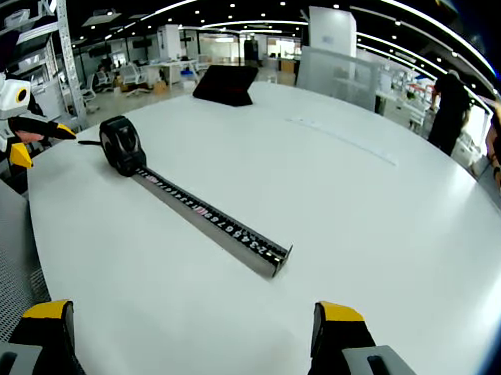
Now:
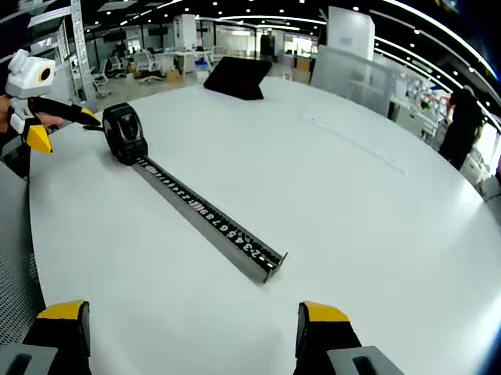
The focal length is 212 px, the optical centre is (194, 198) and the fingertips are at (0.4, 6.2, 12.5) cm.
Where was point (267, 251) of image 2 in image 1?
[273, 247]
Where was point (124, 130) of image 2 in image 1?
[123, 142]
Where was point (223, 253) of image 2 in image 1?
[230, 252]
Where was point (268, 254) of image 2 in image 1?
[274, 249]
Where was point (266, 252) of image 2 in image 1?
[272, 248]
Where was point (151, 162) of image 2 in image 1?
[151, 172]
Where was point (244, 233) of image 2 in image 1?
[249, 232]
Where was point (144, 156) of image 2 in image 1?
[143, 167]
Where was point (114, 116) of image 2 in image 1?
[112, 129]
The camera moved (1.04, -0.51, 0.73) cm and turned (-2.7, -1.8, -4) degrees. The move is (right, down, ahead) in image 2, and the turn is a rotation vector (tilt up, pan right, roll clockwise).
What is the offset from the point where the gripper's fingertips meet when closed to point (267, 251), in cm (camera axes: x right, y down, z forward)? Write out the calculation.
In image 1: (273, 247)
Lens distortion: small
Corrected for the turn = (273, 247) rotated by (2.7, 1.8, 4) degrees = (277, 243)
Shift in x = 277 - 267 = 10 px
Pixels from centre = 277 - 194 = 83 px
Depth = (focal length * move right - pixels from centre * move ahead) / shift = (212 * 1.04 - 83 * 0.73) / 10 = (220.48 - 60.59) / 10 = 159.89 / 10 = 16.0 cm
Right of the camera ≈ 5.8 cm
Down from the camera ≈ 4.3 cm
From the fingertips = (right, down, depth) - fingertips = (5.8, 4.3, 16.0) - (0.4, 6.2, 12.5) = (5.4, -1.9, 3.5) cm
If I closed now, would that point be between the fingertips? no
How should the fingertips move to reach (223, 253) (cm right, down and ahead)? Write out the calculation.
In image 1: (230, 252)
Lens distortion: small
Corrected for the turn = (230, 252) rotated by (2.7, 1.8, 4) degrees = (233, 244)
Shift in x = 233 - 223 = 10 px
Pixels from centre = 233 - 194 = 39 px
Depth = (focal length * move right - pixels from centre * move ahead) / shift = (212 * 1.04 - 39 * 0.73) / 10 = (220.48 - 28.47) / 10 = 192.01 / 10 = 19.2 cm
Right of the camera ≈ 2.7 cm
Down from the camera ≈ 5.2 cm
From the fingertips = (right, down, depth) - fingertips = (2.7, 5.2, 19.2) - (0.4, 6.2, 12.5) = (2.3, -1.0, 6.7) cm
If I closed now, would that point be between the fingertips? no
